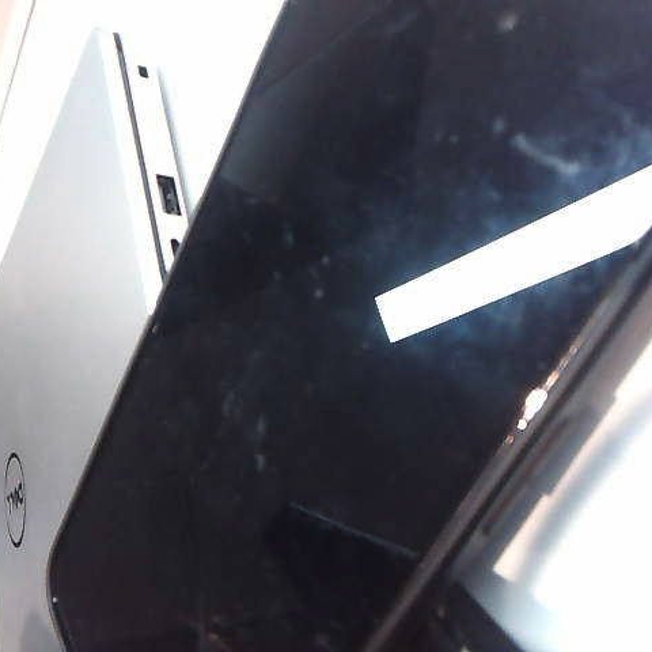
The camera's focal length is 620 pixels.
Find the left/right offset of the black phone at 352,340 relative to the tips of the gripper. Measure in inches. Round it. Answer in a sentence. The lateral move that lines the hand up with the black phone at 352,340 is 1 in to the right.
